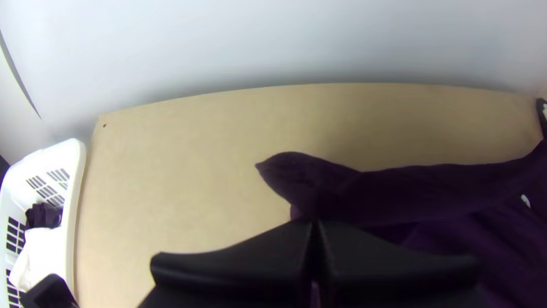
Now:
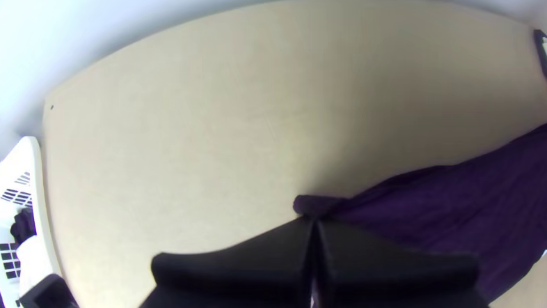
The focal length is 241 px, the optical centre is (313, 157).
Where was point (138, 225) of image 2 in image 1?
[161, 231]
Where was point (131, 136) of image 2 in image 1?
[173, 164]
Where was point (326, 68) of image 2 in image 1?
[334, 138]
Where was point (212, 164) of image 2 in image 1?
[234, 196]
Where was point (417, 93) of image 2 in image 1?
[410, 161]
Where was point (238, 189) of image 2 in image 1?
[251, 218]
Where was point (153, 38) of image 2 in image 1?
[202, 95]
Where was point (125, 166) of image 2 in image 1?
[162, 184]
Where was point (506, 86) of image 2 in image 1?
[502, 154]
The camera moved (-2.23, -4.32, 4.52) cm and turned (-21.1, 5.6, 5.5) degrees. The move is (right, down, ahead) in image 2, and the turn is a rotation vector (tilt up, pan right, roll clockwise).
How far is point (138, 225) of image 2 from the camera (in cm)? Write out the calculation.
Same point in image 1: (161, 231)
Lens distortion: too large to triangulate
Estimated depth ≈ 16.4 cm
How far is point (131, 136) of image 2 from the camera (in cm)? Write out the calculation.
Same point in image 1: (173, 164)
Lens distortion: too large to triangulate
Estimated depth ≈ 17.8 cm
